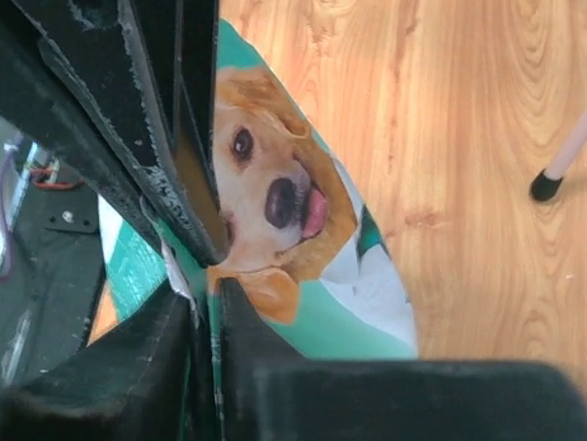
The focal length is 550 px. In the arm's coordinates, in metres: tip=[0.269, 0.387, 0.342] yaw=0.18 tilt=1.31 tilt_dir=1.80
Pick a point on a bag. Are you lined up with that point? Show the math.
Bag: at (310, 266)
Spot straight below the gripper: (304, 405)
Offset right in the image ≈ 0.026 m
Offset up in the image ≈ 0.031 m
Image right, in the arm's axes = (cos(yaw), sin(yaw)) = (cos(0.18), sin(0.18)) = (0.984, 0.179)
Image up, in the arm's axes = (-sin(yaw), cos(yaw)) = (-0.179, 0.984)
Move = offset right · image right + offset up · image up = 0.026 · (0.984, 0.179) + 0.031 · (-0.179, 0.984) = (0.020, 0.035) m
Goal = tip + move = (0.269, 0.387) + (0.020, 0.035) = (0.289, 0.422) m
Distance to move = √(0.020² + 0.035²) = 0.040 m
Lined up (within 0.02 m)? 0.040 ≥ 0.02, so no
